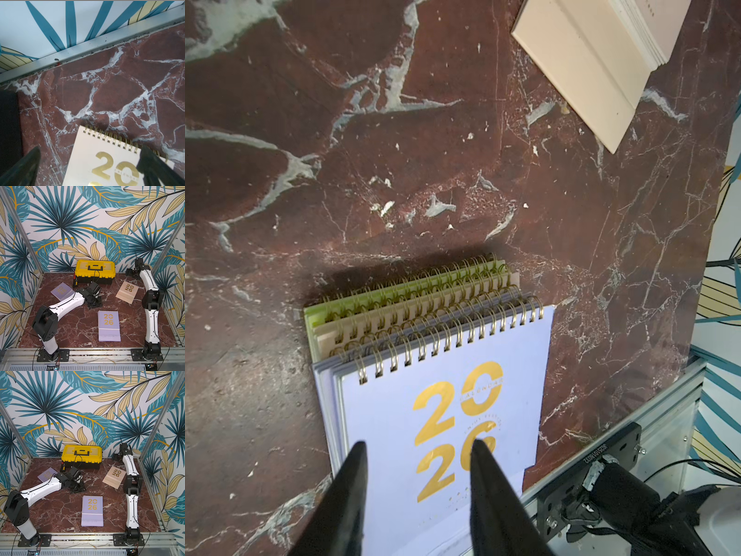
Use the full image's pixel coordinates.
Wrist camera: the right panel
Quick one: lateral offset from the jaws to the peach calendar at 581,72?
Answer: 13.1 cm right
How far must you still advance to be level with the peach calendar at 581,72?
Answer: around 23.0 cm
